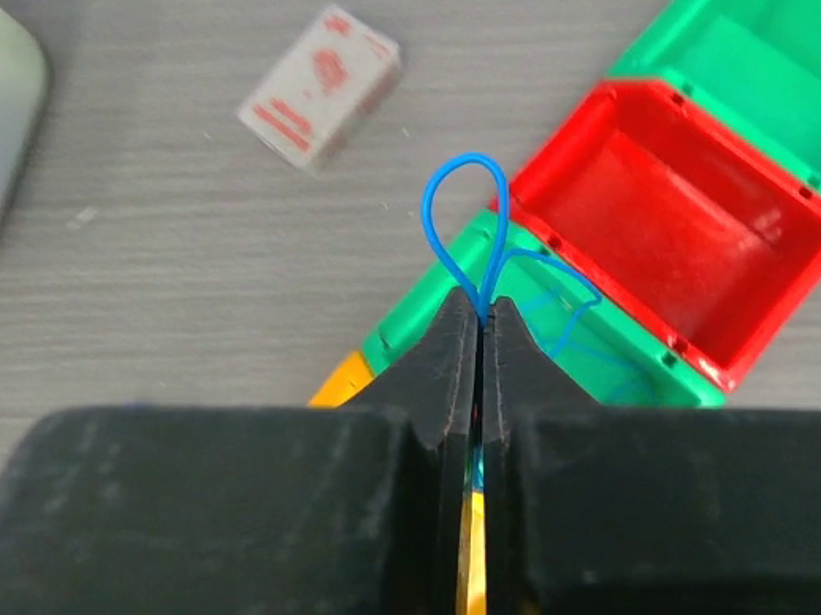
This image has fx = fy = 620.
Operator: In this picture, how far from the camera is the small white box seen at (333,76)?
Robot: 17.5 inches
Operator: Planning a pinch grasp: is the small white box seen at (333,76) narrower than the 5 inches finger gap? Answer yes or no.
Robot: Yes
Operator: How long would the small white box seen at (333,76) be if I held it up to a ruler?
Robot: 4.4 inches
